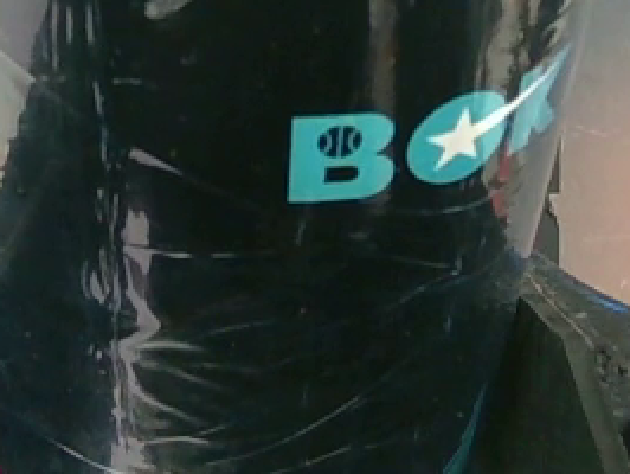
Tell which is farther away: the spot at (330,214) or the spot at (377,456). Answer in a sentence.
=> I'd go with the spot at (377,456).
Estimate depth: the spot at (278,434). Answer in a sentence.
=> That's 9.0 centimetres.
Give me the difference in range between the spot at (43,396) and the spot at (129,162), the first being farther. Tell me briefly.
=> Just about 2.4 centimetres.
